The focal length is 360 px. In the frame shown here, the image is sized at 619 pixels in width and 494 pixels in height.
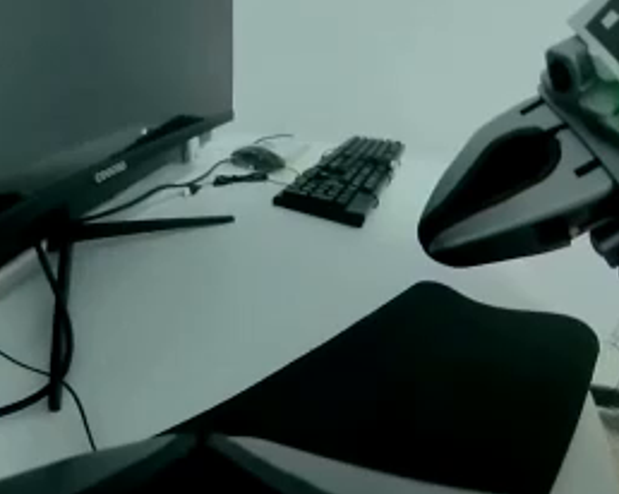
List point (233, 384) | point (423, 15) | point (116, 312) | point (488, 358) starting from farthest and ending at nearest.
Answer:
point (423, 15) → point (488, 358) → point (116, 312) → point (233, 384)

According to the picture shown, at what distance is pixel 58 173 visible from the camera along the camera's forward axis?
0.225 m

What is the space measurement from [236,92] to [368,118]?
331 millimetres

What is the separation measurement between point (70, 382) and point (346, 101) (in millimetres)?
849

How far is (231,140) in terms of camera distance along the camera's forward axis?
0.821m

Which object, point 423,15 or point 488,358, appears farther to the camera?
point 423,15

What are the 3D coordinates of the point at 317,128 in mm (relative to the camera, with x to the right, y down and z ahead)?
(29, -298, 914)

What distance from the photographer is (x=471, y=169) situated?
22.6 centimetres

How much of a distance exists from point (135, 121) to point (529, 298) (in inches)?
18.94

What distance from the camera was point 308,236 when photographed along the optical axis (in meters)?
0.472

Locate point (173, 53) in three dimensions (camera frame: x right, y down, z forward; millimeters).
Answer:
(-134, -212, 346)

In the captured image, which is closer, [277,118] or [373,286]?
[373,286]

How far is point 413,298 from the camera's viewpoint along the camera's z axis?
0.381 m

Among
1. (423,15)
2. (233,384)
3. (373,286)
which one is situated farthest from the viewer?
(423,15)

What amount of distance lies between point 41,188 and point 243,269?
0.218 metres

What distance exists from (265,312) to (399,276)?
172mm

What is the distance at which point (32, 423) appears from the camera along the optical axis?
17.4 cm

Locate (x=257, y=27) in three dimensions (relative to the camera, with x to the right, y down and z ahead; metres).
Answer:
(-0.096, -0.522, 0.791)

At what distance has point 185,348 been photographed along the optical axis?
26.8 centimetres

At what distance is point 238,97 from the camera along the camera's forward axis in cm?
87.4

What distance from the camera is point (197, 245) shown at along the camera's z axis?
40.5 centimetres

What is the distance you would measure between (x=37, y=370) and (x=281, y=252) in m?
0.286

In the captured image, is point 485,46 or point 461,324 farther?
point 485,46
